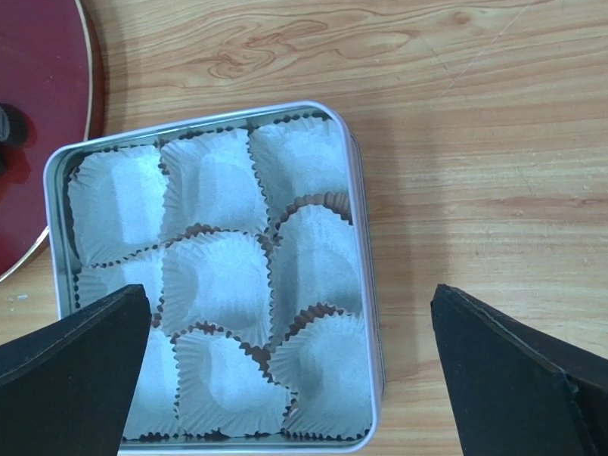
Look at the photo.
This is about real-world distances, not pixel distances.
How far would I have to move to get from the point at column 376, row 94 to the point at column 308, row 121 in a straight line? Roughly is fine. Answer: Approximately 50 mm
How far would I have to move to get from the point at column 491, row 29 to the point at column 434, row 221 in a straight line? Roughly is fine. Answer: Approximately 116 mm
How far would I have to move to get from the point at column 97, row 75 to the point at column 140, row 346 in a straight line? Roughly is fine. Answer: Approximately 252 mm
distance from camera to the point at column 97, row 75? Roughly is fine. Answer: Approximately 329 mm
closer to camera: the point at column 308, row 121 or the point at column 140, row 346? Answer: The point at column 140, row 346
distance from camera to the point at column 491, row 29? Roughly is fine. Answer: Approximately 289 mm
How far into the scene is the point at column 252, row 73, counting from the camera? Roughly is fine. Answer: Approximately 319 mm
